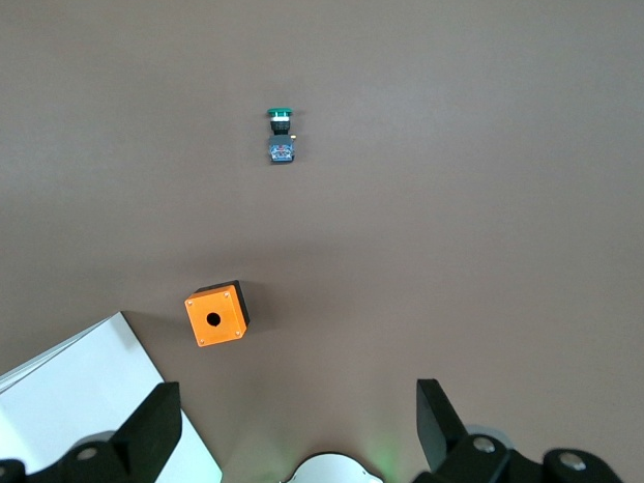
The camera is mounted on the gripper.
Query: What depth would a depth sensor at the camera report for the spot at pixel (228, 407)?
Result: ~70.7 cm
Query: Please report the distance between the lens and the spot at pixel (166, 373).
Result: ~69.7 cm
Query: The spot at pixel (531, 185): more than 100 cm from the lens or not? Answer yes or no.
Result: no
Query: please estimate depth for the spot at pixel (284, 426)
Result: ~71.0 cm
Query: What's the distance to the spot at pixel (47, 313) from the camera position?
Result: ~68.3 cm
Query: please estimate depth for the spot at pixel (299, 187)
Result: ~63.2 cm
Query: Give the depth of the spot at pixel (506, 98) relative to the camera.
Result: ~59.7 cm
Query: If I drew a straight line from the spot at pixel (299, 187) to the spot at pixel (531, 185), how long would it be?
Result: ~36.3 cm
